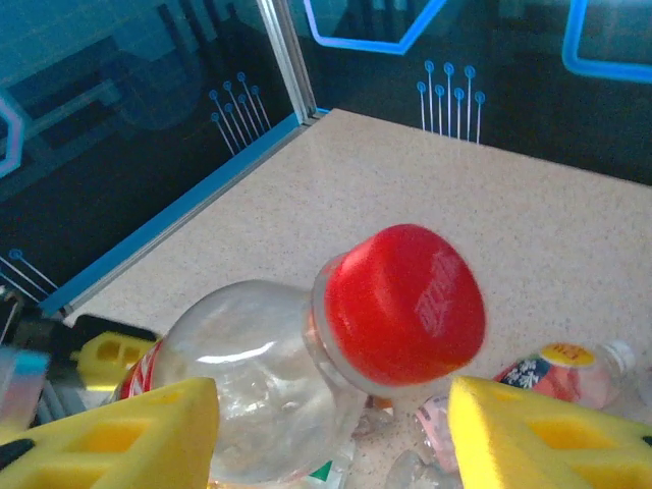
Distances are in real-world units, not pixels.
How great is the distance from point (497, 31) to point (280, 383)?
1.988 ft

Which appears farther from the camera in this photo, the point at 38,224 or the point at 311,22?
the point at 311,22

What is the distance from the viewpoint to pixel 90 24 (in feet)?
1.979

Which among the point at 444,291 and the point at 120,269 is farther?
the point at 120,269

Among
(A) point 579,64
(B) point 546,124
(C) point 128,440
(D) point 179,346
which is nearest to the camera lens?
(C) point 128,440

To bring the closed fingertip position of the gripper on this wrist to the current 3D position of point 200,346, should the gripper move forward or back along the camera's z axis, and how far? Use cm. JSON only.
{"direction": "forward", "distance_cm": 1.8}

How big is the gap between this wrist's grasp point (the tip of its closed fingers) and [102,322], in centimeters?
14.8

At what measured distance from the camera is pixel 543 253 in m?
0.508

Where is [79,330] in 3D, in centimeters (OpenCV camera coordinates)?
(-11.5, 3.8, 18.4)

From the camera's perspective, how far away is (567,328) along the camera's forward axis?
0.435 m

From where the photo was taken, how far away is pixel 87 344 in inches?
7.23

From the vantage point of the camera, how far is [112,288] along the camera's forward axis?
2.194 feet

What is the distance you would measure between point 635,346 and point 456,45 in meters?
0.466

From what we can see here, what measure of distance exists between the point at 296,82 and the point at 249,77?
0.377ft

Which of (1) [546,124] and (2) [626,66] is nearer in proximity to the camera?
(2) [626,66]

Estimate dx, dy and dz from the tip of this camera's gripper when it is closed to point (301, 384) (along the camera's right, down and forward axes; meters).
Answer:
(-0.008, -0.002, 0.003)

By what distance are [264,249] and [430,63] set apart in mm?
406

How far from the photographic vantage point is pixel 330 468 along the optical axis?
359mm

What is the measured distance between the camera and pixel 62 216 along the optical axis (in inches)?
26.69

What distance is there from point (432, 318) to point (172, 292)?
615mm

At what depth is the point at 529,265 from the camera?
19.69 inches

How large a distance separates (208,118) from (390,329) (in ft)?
2.675

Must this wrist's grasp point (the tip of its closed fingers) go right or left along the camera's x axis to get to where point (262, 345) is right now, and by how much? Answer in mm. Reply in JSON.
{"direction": "left", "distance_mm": 18}

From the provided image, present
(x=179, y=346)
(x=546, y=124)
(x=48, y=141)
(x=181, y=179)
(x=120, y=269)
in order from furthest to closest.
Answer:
1. (x=181, y=179)
2. (x=120, y=269)
3. (x=48, y=141)
4. (x=546, y=124)
5. (x=179, y=346)

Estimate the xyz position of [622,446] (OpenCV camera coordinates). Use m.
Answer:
(0.045, 0.030, 0.060)

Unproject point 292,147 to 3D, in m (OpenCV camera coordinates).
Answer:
(-0.072, -0.210, 0.825)

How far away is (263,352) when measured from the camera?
100mm
